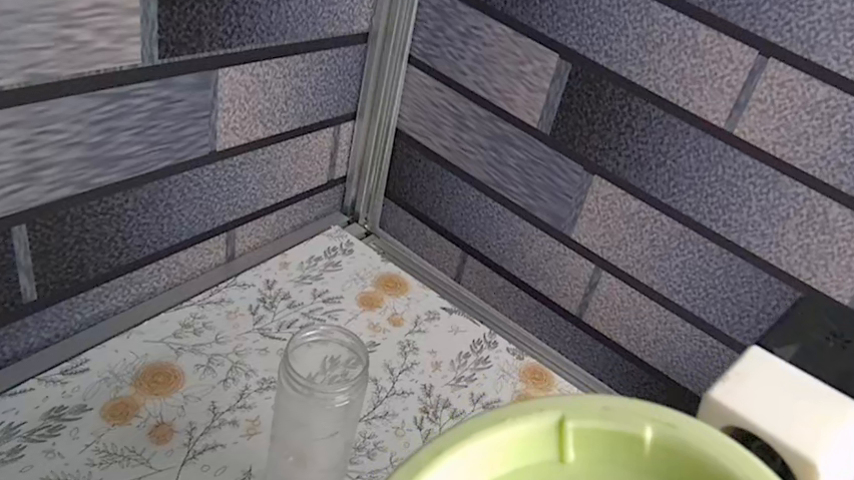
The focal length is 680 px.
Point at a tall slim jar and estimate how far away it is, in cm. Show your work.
Position in the image: (322, 365)
Endpoints: (271, 435), (352, 446)
Size in the image = sqrt((352 - 271)^2 + (446 - 435)^2) = 82 px
Actual size: about 5.2 cm
Distance from the camera = focal length * actual size / size in the image = 680 * 5.2 / 82 = 43.1 cm
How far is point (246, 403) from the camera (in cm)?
59.2
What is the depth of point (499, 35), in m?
0.731
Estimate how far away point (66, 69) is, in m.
0.506
